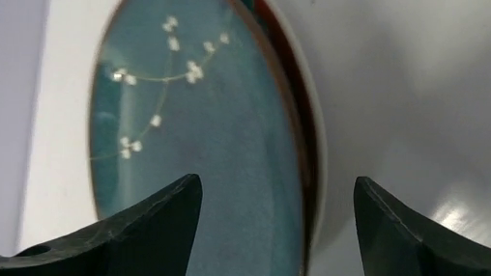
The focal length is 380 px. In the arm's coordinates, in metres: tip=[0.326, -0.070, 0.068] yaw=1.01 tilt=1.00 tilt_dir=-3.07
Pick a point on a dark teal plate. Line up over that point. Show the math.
Dark teal plate: pixel (190, 97)
Where the gripper would land: (287, 181)
Gap right in the picture ≈ -0.067 m
Gap up in the picture ≈ 0.033 m
Picture right, in the arm's axes = (cos(yaw), sin(yaw)) = (cos(1.01), sin(1.01)) = (0.532, 0.847)
Picture up, in the arm's axes = (-sin(yaw), cos(yaw)) = (-0.847, 0.532)
Move = gap right · picture right + gap up · picture up = -0.067 · (0.532, 0.847) + 0.033 · (-0.847, 0.532) = (-0.064, -0.039) m
Goal = tip + move = (0.326, -0.070) + (-0.064, -0.039) = (0.262, -0.109) m
Length of the move = √((-0.064)² + (-0.039)²) = 0.075 m
Already lined up (within 0.02 m)? 0.075 ≥ 0.02, so no
